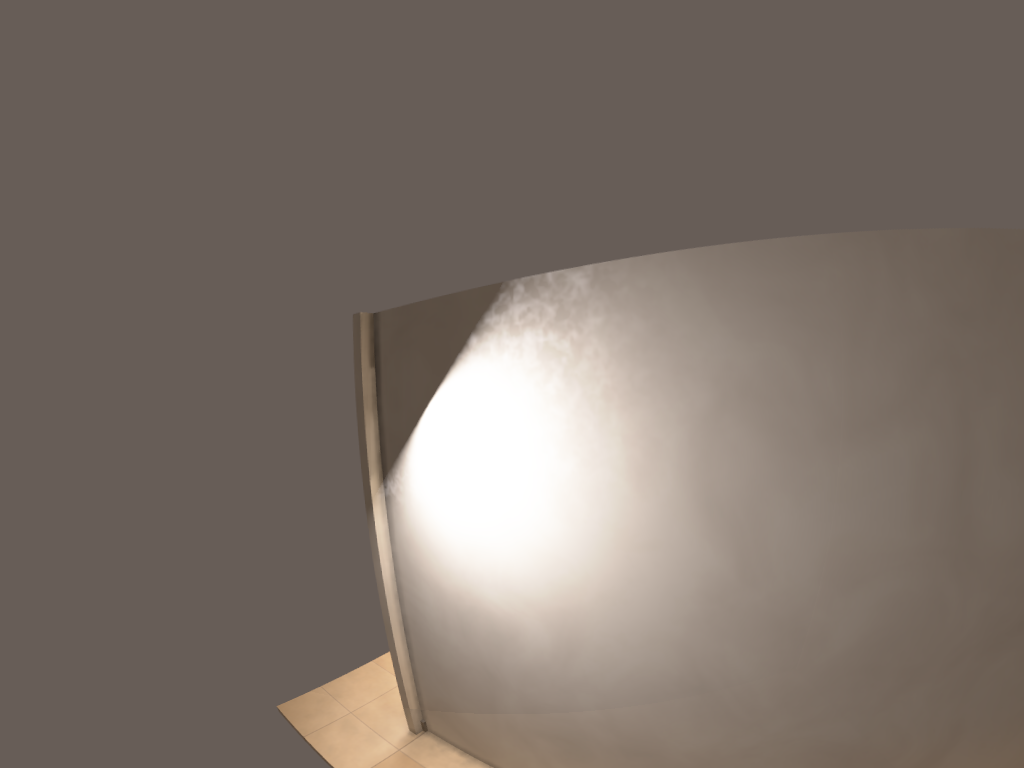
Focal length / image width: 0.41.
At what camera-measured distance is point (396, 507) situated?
5.597 feet

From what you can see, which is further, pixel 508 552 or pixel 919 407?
pixel 508 552

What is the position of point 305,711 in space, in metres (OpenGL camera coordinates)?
(-1.247, -1.978, -1.779)

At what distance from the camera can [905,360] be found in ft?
2.193

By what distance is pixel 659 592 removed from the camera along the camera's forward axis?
1051mm

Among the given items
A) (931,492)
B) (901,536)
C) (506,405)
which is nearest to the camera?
(931,492)

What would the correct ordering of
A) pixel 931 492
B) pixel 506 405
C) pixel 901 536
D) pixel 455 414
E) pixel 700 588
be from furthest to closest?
pixel 455 414
pixel 506 405
pixel 700 588
pixel 901 536
pixel 931 492

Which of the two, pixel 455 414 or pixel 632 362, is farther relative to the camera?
pixel 455 414

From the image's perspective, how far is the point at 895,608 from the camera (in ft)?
2.116

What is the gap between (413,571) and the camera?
167.2 cm

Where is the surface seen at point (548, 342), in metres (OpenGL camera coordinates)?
(0.108, 0.123, -1.239)

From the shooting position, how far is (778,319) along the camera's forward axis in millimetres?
858

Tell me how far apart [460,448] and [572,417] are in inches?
18.17

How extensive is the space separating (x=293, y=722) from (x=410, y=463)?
6.163 ft

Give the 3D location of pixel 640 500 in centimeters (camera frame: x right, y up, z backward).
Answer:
(35.2, -31.9, -108.7)

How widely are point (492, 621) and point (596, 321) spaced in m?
1.153

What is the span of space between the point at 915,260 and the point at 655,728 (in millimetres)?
1582

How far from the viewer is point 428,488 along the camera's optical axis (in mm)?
1576

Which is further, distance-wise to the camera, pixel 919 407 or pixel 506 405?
pixel 506 405

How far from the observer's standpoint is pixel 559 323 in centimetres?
121.5

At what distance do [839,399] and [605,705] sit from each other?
4.035ft

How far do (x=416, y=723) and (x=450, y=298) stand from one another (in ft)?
7.201

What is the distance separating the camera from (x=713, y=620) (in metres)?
0.953
